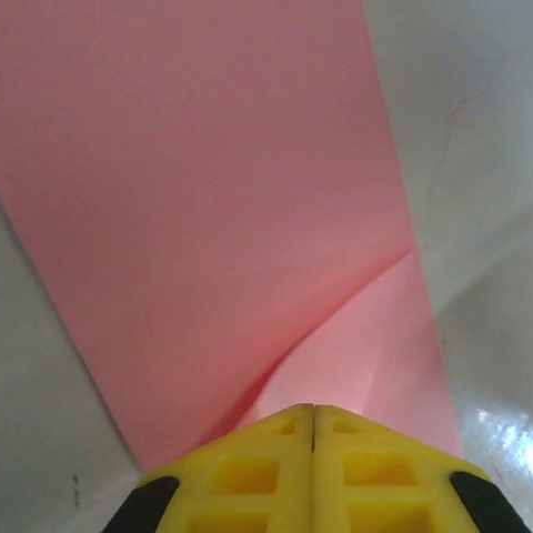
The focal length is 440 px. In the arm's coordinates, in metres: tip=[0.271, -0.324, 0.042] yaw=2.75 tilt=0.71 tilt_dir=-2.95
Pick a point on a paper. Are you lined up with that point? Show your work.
Paper: pixel (207, 188)
Where the gripper would land if lowered vertically: (258, 394)
Offset right in the picture ~ -0.013 m
Offset up in the picture ~ 0.052 m
Picture right, in the arm's axes = (cos(yaw), sin(yaw)) = (cos(2.75), sin(2.75)) = (-0.924, 0.382)
Picture up, in the arm's axes = (-sin(yaw), cos(yaw)) = (-0.382, -0.924)
Move = offset right * picture right + offset up * picture up = -0.013 * (-0.924, 0.382) + 0.052 * (-0.382, -0.924) = (-0.008, -0.053) m
New position = tip + move = (0.271, -0.324) + (-0.008, -0.053) = (0.263, -0.377) m
Length of the move = sqrt((-0.008)**2 + (-0.053)**2) = 0.054 m
Lined up (within 0.02 m)? 0.054 >= 0.02, so no
